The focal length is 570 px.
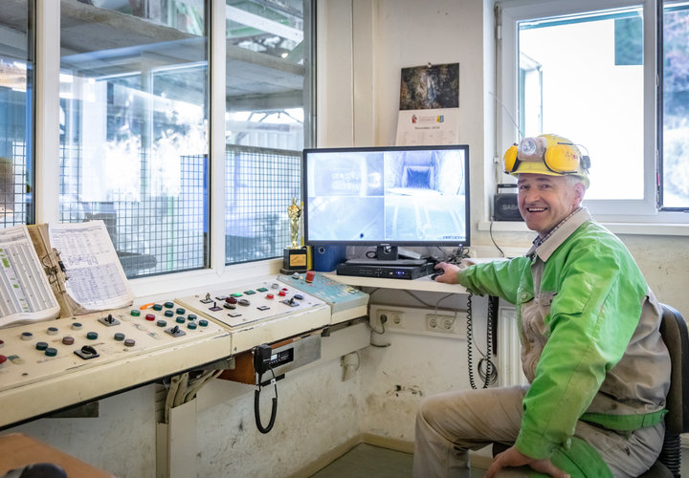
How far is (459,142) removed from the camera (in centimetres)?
269

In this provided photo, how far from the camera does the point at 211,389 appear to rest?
1.93 m

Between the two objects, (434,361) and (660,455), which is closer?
(660,455)

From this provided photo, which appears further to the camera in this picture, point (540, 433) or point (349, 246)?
point (349, 246)

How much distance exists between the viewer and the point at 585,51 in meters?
2.64

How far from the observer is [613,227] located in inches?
93.8

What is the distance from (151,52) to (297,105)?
2.98 ft

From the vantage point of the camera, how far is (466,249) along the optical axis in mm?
2633

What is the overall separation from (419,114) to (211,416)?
1.66m

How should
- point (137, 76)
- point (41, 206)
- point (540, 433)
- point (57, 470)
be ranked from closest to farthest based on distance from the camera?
point (57, 470) < point (540, 433) < point (41, 206) < point (137, 76)

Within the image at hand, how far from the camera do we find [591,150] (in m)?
2.63

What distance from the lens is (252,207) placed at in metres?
2.54

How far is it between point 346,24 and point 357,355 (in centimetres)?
166

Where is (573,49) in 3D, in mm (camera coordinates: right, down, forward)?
(1067, -885, 2668)

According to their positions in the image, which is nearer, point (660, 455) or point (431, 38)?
point (660, 455)

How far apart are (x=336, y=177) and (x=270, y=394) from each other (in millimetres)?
956

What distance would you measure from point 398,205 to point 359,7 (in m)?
1.14

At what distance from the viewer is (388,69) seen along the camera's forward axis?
9.45ft

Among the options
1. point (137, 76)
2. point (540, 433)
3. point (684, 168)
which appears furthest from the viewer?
point (684, 168)

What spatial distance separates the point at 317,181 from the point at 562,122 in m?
1.19

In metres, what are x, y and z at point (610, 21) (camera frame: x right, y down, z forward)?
(1.21, -0.99, 2.60)

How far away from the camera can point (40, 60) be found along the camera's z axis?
5.49ft

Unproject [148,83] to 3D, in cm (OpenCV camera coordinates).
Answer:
(-70, -56, 205)
